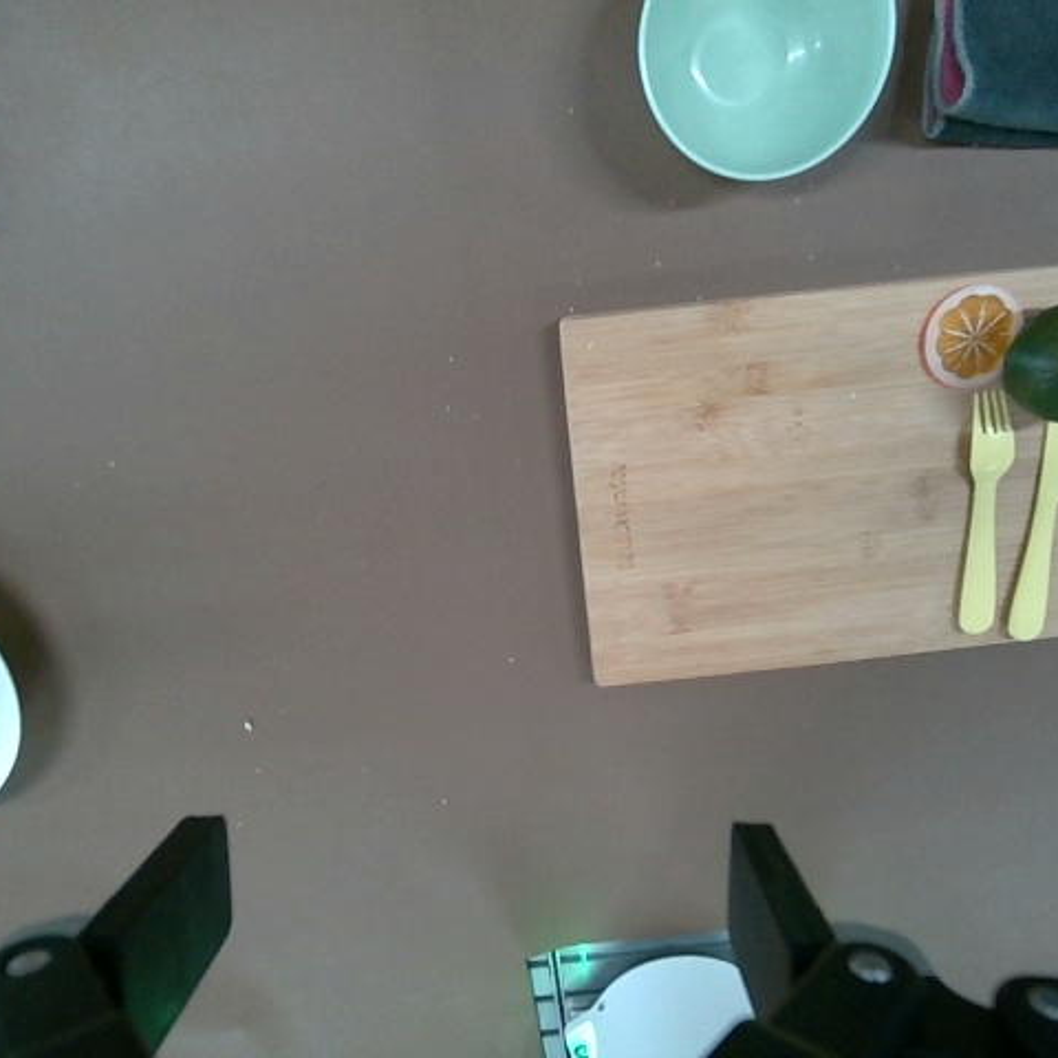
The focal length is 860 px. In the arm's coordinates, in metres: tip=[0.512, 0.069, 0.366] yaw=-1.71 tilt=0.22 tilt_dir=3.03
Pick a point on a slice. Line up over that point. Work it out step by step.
Slice: at (970, 329)
Where the gripper would land: (512, 427)
Error right in the picture ≈ 0.260 m
Error up in the picture ≈ 0.057 m
Picture right, in the arm's axes = (cos(yaw), sin(yaw)) = (cos(-1.71), sin(-1.71)) = (-0.139, -0.990)
Picture up, in the arm's axes = (-sin(yaw), cos(yaw)) = (0.990, -0.139)
Move = error right · picture right + error up · picture up = 0.260 · (-0.139, -0.990) + 0.057 · (0.990, -0.139) = (0.020, -0.265) m
Goal = tip + move = (0.512, 0.069) + (0.020, -0.265) = (0.532, -0.196) m
Length of the move = √(0.020² + (-0.265)²) = 0.266 m
Lined up already (within 0.02 m)? 0.266 ≥ 0.02, so no
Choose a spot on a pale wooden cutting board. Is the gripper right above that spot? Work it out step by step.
Pale wooden cutting board: at (770, 452)
Where the gripper would land: (512, 427)
Error right in the picture ≈ 0.153 m
Error up in the picture ≈ -0.015 m
Picture right, in the arm's axes = (cos(yaw), sin(yaw)) = (cos(-1.71), sin(-1.71)) = (-0.139, -0.990)
Picture up, in the arm's axes = (-sin(yaw), cos(yaw)) = (0.990, -0.139)
Move = error right · picture right + error up · picture up = 0.153 · (-0.139, -0.990) + (-0.015) · (0.990, -0.139) = (-0.036, -0.149) m
Goal = tip + move = (0.512, 0.069) + (-0.036, -0.149) = (0.476, -0.080) m
Length of the move = √((-0.036)² + (-0.149)²) = 0.153 m
Lined up (within 0.02 m)? 0.153 ≥ 0.02, so no
